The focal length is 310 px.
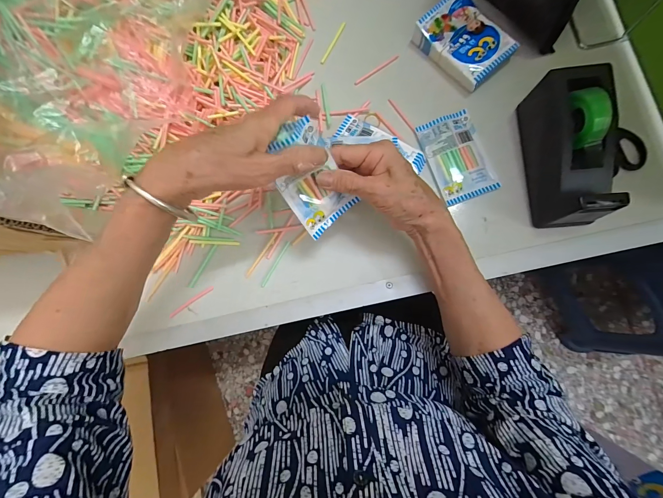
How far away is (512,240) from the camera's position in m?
0.354

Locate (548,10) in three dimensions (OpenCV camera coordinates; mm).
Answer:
(232, -255, 327)

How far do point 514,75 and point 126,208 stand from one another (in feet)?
1.454

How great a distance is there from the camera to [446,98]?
1.258ft

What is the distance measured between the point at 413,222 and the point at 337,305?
0.448ft

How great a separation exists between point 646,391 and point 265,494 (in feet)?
4.052

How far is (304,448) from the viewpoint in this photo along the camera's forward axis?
0.262 meters

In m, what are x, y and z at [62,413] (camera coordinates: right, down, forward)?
(-0.192, 0.117, 0.218)

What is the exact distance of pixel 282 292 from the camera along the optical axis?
0.369 metres

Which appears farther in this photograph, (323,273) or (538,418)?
(323,273)

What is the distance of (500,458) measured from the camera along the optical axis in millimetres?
238

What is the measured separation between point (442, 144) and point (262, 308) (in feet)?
0.966

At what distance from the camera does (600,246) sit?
13.52 inches

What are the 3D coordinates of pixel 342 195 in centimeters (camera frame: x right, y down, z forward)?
(1.2, -5.5, 31.6)

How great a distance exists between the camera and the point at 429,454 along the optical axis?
24.4 centimetres

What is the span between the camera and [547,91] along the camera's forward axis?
317 millimetres

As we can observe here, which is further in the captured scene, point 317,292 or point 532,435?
point 317,292

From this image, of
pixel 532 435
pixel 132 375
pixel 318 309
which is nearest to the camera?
pixel 532 435

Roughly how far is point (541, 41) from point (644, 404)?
1.124 m

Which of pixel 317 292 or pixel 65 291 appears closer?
pixel 65 291

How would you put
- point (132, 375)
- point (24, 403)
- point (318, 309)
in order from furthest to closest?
point (132, 375)
point (318, 309)
point (24, 403)

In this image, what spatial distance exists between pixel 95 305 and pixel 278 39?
0.367m

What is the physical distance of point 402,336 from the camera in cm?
41.9
